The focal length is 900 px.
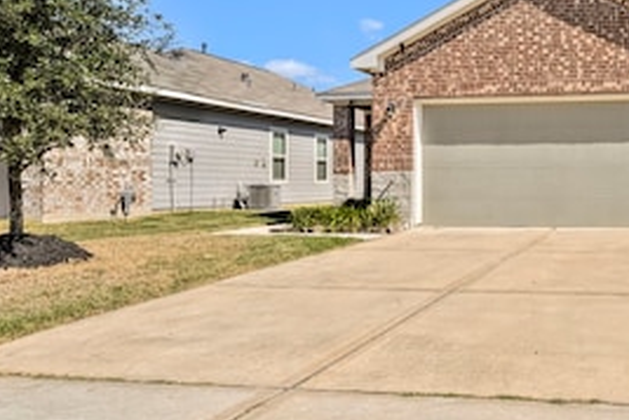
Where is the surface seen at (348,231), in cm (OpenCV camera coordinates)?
(64, 36, 1644)

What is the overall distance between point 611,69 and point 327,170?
19147mm

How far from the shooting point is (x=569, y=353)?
6.34 metres

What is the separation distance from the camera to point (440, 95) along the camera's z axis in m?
17.2

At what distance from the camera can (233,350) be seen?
271 inches

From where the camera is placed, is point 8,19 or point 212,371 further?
point 8,19

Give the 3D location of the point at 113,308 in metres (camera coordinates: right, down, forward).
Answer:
(-1.89, 0.91, 9.08)

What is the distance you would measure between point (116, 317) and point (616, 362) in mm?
4565

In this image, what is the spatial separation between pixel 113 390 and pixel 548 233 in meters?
10.9

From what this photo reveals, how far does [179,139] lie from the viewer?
24805 mm

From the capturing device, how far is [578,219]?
16.6 meters

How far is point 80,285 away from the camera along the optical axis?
10543 mm

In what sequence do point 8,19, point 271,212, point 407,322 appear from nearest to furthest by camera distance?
point 407,322, point 8,19, point 271,212

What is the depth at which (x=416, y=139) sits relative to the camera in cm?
1756

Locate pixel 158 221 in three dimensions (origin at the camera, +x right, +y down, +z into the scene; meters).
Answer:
(-3.42, 0.21, 20.79)

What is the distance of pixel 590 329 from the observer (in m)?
7.10

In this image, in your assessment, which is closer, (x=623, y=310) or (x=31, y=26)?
(x=623, y=310)

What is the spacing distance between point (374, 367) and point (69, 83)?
702 centimetres

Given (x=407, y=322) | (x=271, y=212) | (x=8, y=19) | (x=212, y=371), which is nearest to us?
(x=212, y=371)

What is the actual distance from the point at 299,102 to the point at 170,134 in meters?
8.59

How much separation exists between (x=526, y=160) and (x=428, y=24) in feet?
10.6

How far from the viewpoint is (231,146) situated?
2734cm

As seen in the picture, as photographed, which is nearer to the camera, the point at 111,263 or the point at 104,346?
the point at 104,346
